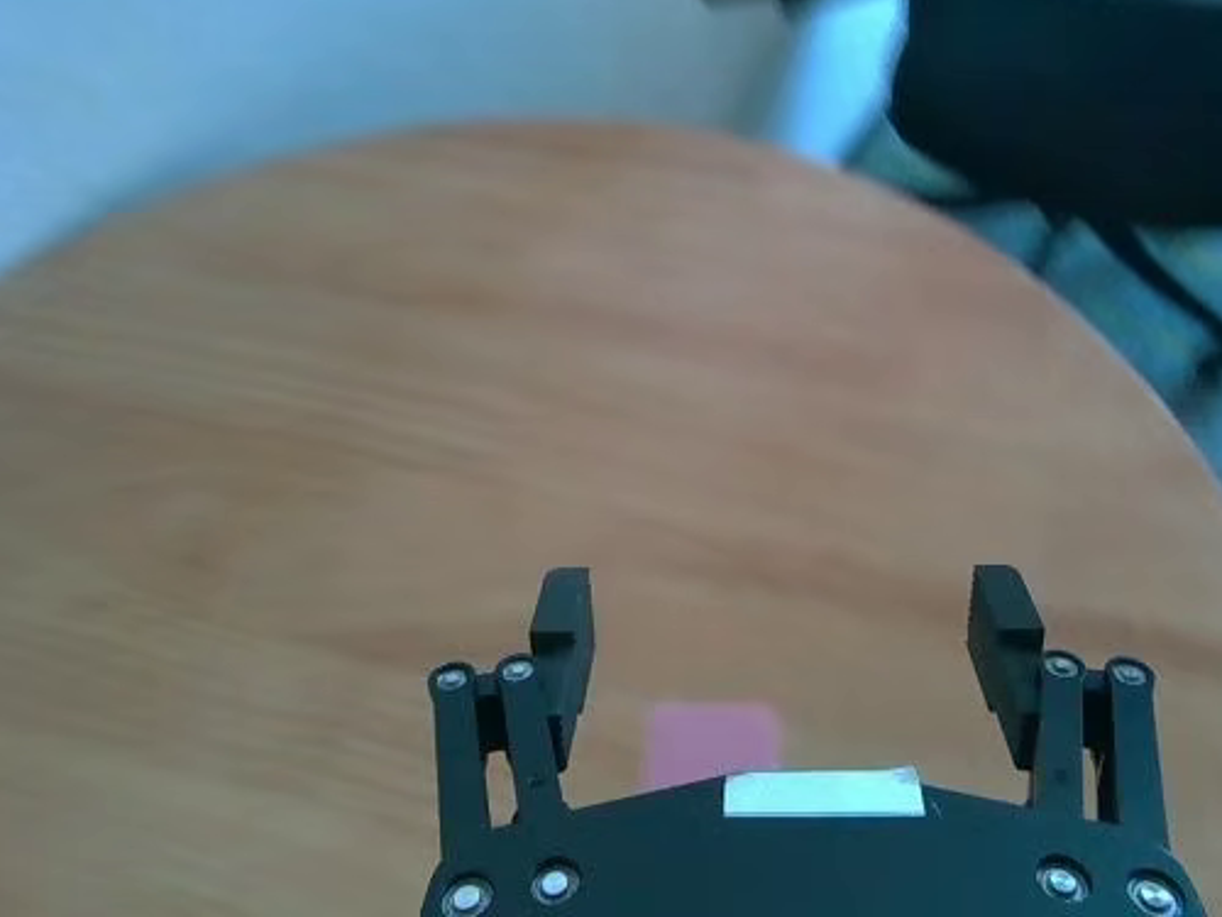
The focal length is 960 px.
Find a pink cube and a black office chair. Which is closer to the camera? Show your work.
Pink cube: pixel (714, 742), depth ≈ 30.7 cm
Black office chair: pixel (1125, 111), depth ≈ 102.8 cm
Comparison: 30.7 < 102.8
Answer: pink cube
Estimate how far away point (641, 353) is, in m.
0.413
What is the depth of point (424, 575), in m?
0.346
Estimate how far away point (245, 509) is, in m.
0.364
